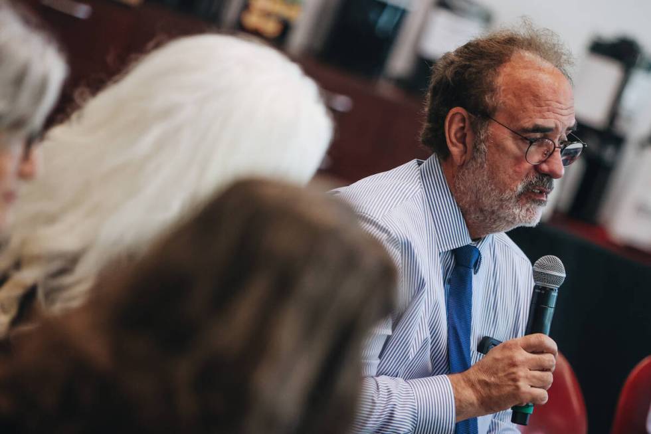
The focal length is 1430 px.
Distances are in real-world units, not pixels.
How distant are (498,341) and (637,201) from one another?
355cm

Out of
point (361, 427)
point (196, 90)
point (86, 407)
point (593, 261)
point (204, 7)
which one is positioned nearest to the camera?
point (86, 407)

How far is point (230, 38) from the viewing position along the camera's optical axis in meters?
1.88

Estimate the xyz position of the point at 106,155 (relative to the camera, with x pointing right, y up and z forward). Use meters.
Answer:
(-0.26, 0.07, 1.68)

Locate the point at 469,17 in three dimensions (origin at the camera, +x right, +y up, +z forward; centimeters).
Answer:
(70, 97, 695)

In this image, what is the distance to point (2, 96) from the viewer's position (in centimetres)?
153

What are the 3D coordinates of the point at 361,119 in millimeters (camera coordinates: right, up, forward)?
(174, 466, 6871)

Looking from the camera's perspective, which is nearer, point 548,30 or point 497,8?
point 548,30

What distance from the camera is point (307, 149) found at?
5.66 ft

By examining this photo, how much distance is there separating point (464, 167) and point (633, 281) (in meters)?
1.81

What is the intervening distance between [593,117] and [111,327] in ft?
19.6

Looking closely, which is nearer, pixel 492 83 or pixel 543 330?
pixel 543 330

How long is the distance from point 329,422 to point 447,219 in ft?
6.20

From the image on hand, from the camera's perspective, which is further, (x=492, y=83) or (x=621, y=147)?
(x=621, y=147)

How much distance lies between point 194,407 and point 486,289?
2108 mm

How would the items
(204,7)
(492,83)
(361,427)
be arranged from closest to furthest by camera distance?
(361,427)
(492,83)
(204,7)

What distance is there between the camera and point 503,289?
3.14 m

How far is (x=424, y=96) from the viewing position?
3480mm

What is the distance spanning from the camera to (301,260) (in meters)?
1.04

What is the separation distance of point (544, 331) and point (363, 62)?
446 cm

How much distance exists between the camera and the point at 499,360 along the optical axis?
8.43 ft

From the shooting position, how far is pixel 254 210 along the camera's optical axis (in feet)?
3.56

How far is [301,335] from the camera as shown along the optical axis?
3.42 ft
